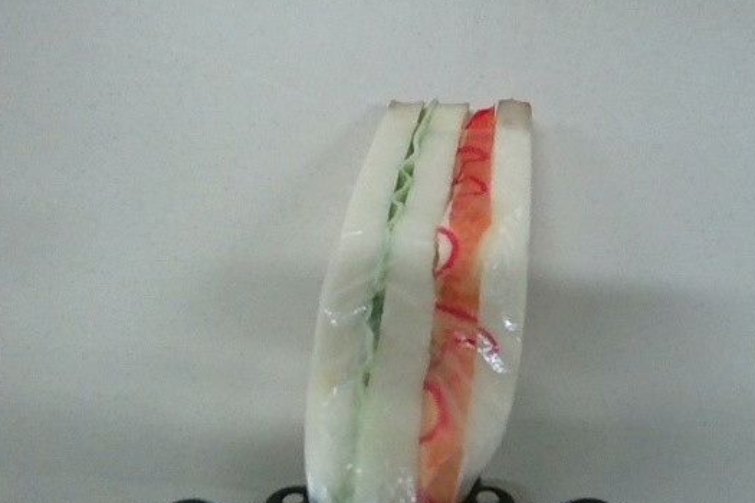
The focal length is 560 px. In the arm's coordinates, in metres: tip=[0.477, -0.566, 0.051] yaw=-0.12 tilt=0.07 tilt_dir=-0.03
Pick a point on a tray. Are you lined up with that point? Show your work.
Tray: at (189, 82)
Spot straight below the gripper: (405, 454)
Offset right in the picture ≈ -0.067 m
Offset up in the picture ≈ 0.113 m
Picture right, in the arm's axes = (cos(yaw), sin(yaw)) = (cos(-0.12), sin(-0.12)) = (0.993, -0.120)
Picture up, in the arm's axes = (-sin(yaw), cos(yaw)) = (0.120, 0.993)
Move = offset right × picture right + offset up × picture up = -0.067 × (0.993, -0.120) + 0.113 × (0.120, 0.993) = (-0.053, 0.120) m
Goal = tip + move = (0.477, -0.566) + (-0.053, 0.120) = (0.424, -0.446) m
Distance to move = √((-0.053)² + 0.120²) = 0.131 m
Lined up (within 0.02 m)? 0.131 ≥ 0.02, so no
